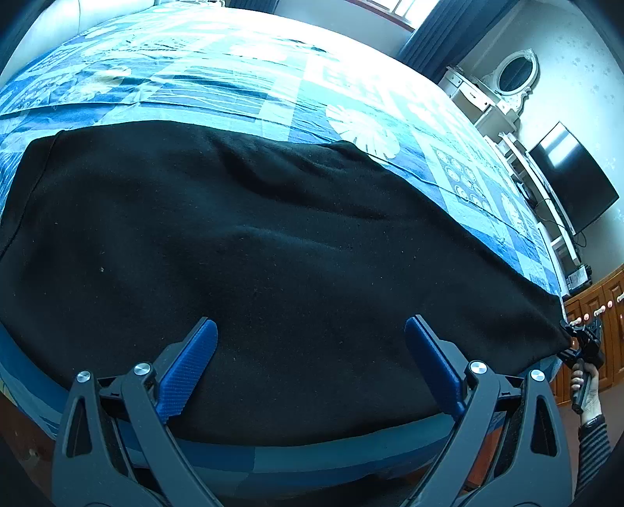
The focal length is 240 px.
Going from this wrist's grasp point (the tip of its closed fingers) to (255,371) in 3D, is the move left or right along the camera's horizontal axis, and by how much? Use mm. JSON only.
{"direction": "left", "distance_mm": 27}

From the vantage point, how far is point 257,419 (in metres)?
0.090

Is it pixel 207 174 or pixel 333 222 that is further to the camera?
pixel 333 222

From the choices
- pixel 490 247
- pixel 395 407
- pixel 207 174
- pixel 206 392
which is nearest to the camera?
pixel 206 392

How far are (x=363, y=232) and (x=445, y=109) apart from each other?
3.044ft

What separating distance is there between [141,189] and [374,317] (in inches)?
6.41

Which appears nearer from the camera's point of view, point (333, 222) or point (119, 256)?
point (119, 256)

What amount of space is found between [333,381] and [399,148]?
1.071 ft

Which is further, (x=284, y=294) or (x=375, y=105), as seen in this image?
(x=375, y=105)

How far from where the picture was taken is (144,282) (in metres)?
0.098

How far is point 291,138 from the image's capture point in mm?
230

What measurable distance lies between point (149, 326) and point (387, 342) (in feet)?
0.437

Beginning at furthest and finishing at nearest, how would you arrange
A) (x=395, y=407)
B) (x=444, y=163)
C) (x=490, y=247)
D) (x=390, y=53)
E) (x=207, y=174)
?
(x=390, y=53) → (x=444, y=163) → (x=490, y=247) → (x=207, y=174) → (x=395, y=407)

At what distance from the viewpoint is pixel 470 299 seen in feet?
0.623

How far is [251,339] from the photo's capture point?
0.366 feet

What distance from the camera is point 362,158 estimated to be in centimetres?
21.5

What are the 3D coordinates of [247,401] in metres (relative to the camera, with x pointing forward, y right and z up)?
(0.093, -0.029, -0.068)

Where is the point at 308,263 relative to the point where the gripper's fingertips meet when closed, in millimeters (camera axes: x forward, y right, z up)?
(12, -2, 29)

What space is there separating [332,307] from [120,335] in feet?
0.377

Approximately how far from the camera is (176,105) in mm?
199

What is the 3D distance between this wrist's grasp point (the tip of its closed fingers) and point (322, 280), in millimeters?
22

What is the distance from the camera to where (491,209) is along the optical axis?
0.375 m

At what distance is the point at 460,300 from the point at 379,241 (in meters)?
0.096

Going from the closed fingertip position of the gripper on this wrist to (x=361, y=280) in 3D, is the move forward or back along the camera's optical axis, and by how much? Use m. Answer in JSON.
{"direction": "forward", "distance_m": 0.023}

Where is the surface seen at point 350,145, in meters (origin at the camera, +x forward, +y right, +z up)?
(0.217, 0.037, 0.105)

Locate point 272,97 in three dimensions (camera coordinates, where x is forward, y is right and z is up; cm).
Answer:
(26.5, -5.1, 20.4)

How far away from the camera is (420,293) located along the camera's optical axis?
0.566 ft
